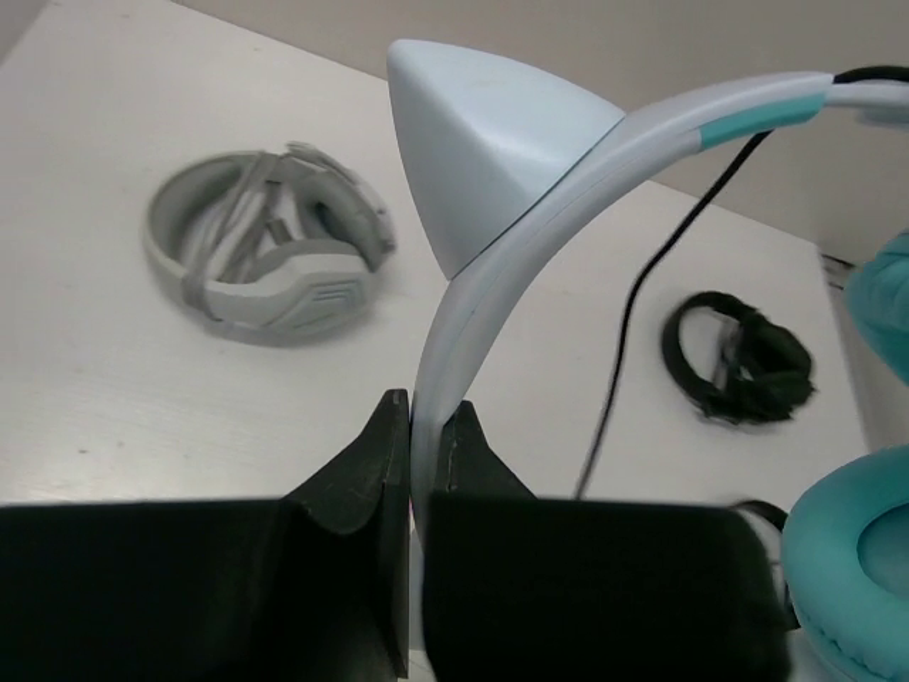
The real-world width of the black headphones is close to 180 mm.
